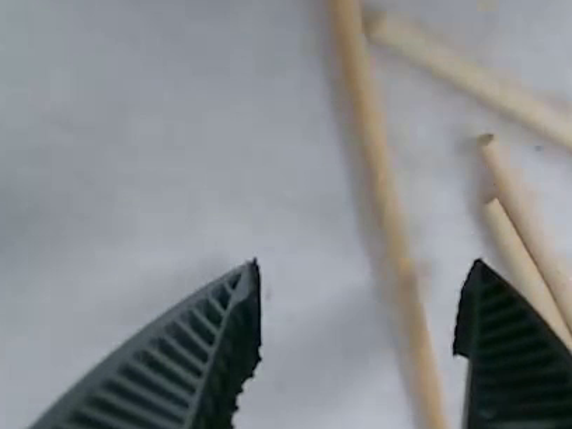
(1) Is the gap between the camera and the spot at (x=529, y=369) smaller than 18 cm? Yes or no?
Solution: Yes
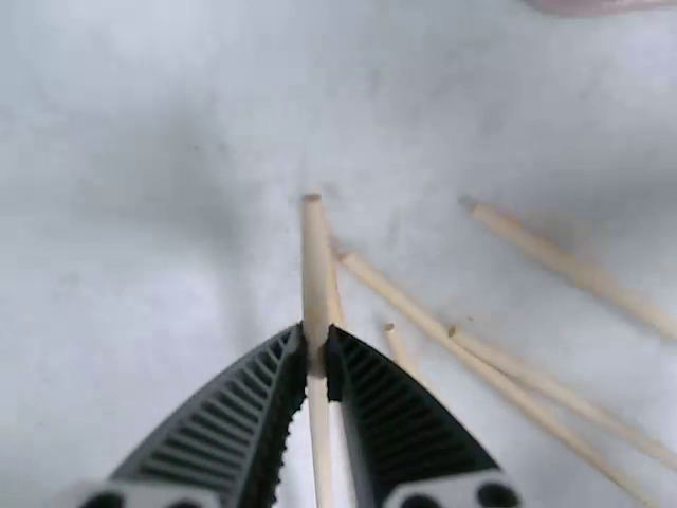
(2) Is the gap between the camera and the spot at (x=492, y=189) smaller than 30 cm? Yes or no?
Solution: Yes
